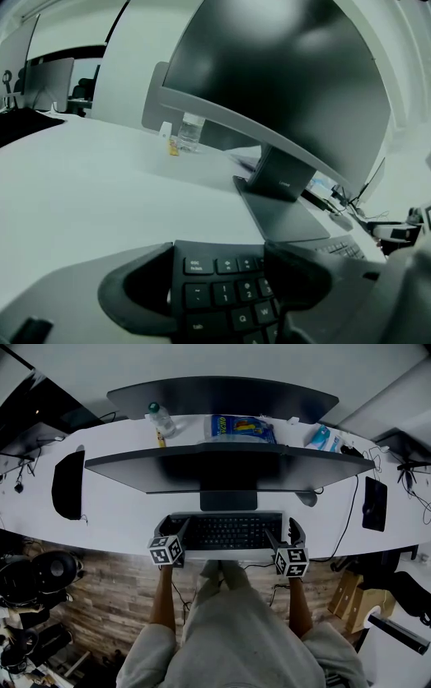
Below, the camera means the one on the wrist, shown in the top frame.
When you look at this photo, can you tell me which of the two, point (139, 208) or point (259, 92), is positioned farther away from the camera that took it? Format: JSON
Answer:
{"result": "point (139, 208)"}
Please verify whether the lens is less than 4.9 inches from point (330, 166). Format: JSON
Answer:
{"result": false}
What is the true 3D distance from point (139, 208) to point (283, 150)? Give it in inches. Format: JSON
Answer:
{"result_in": 7.6}
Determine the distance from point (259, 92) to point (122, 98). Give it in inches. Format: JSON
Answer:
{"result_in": 25.1}
